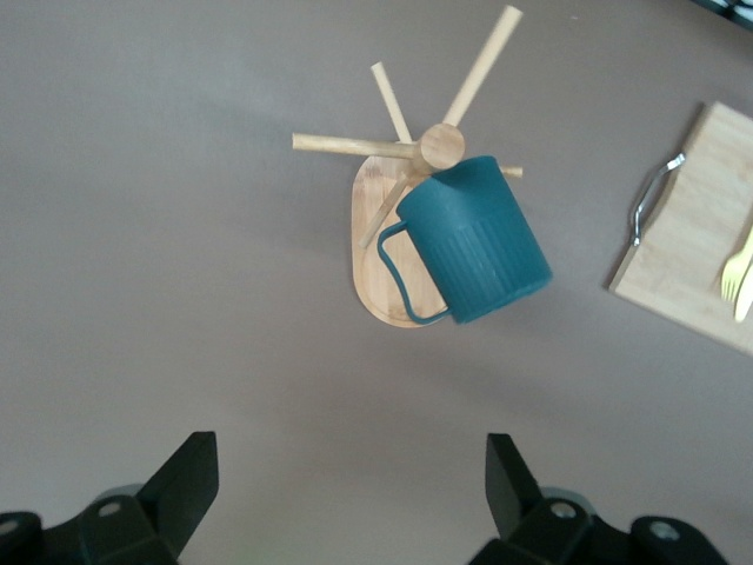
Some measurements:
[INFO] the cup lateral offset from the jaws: 64 mm to the right
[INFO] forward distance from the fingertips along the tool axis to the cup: 137 mm
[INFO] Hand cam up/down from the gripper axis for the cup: Up
